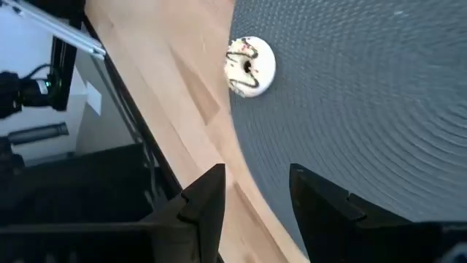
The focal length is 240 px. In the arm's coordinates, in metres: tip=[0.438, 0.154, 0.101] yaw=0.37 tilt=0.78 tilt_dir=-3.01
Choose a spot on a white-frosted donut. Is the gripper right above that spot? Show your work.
White-frosted donut: at (249, 66)
Where the gripper would land: (340, 139)
Error right in the image: about -0.075 m
Error up in the image: about 0.055 m
Image right, in the arm's axes = (cos(yaw), sin(yaw)) = (cos(0.37), sin(0.37)) = (0.932, 0.362)
Image up, in the arm's axes = (-sin(yaw), cos(yaw)) = (-0.362, 0.932)
Move = error right * image right + error up * image up = -0.075 * (0.932, 0.362) + 0.055 * (-0.362, 0.932) = (-0.090, 0.024) m
Goal = tip + move = (0.438, 0.154) + (-0.090, 0.024) = (0.348, 0.178) m
Length of the move = sqrt((-0.090)^2 + 0.024^2) = 0.093 m
Lined up (within 0.02 m)? 0.093 >= 0.02, so no
